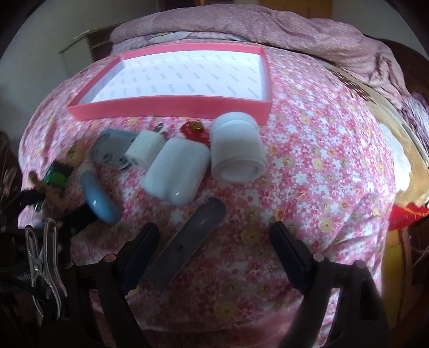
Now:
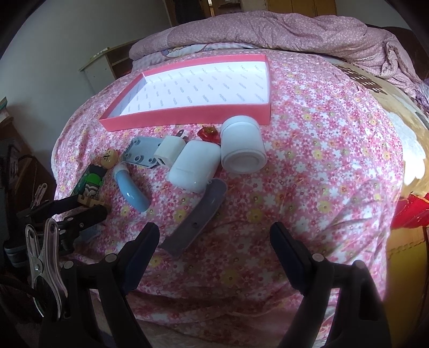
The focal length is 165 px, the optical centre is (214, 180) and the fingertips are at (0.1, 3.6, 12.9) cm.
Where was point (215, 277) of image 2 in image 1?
[208, 310]
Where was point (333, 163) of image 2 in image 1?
[333, 175]
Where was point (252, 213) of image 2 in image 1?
[248, 232]
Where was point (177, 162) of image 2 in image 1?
[155, 164]
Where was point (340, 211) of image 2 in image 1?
[342, 229]
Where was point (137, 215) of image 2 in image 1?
[107, 229]
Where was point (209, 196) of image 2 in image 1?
[198, 215]
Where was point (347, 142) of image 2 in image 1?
[347, 151]
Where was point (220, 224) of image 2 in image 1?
[210, 246]
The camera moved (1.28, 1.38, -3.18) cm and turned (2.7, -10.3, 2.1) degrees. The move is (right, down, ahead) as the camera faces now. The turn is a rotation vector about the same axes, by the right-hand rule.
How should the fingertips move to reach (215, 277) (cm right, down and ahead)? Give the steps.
Match in image 1: (208, 310)
Lens distortion: too large to triangulate
Depth by eye ≈ 11.0 cm
Right of the camera ≈ 0.1 cm
Down from the camera ≈ 7.4 cm
Offset = (right, down, depth) - fingertips = (0.1, 7.4, 11.0) - (0.1, 3.6, 12.9) = (0.0, 3.8, -1.9) cm
Between the fingers? no
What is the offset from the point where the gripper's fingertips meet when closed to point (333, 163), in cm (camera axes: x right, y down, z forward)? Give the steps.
Match in image 1: (333, 175)
Lens distortion: noticeable, but triangulation still works here
Corrected for the turn = (333, 175) rotated by (-2.7, 10.3, -2.1) degrees = (385, 177)
Disparity in x = 385 - 333 = 52 px
Pixels from centre = 385 - 214 = 171 px
Depth = (focal length × move right - pixels from centre × move ahead) / disparity = (165 × 1.28 - 171 × (-3.18)) / 52 = (211.2 - (-543.78)) / 52 = 754.98 / 52 = 14.5 cm
Right of the camera ≈ 12.9 cm
Down from the camera ≈ -1.8 cm
Offset = (right, down, depth) - fingertips = (12.9, -1.8, 14.5) - (0.1, 3.6, 12.9) = (12.8, -5.4, 1.6) cm
Between the fingers? no
